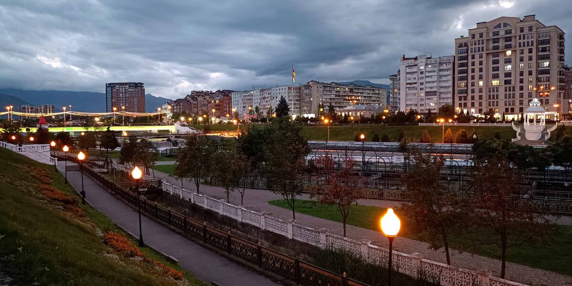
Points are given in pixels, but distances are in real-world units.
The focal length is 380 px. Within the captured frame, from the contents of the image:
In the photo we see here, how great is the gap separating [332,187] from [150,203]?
35.1ft

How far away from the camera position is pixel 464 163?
1559 inches

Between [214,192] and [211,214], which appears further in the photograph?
[214,192]

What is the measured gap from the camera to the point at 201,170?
1165 inches

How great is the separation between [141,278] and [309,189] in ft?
62.8

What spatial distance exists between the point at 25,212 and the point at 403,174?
12869 mm

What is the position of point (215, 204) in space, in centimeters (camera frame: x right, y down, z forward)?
(-407, 355, 2189)

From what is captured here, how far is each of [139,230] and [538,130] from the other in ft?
208

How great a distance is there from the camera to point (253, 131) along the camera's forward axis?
128 feet

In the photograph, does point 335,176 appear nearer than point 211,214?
Yes

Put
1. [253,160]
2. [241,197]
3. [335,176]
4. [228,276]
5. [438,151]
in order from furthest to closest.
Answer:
[438,151]
[253,160]
[241,197]
[335,176]
[228,276]

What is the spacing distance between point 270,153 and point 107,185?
1477 cm

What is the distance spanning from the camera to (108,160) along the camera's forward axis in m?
46.0

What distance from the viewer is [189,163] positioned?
93.5ft

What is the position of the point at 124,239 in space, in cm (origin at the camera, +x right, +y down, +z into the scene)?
(-620, 368, 1448)

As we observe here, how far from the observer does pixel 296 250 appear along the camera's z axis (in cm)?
1636

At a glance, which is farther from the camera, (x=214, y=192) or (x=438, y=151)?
(x=438, y=151)

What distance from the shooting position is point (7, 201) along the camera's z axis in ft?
42.1

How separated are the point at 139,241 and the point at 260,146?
2214cm

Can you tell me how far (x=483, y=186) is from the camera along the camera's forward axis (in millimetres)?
12859

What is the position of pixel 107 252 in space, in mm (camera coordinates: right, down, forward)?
(-5412, 3322, 11430)

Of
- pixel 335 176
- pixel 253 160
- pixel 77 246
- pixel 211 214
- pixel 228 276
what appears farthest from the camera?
pixel 253 160

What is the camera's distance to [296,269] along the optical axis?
12062 millimetres
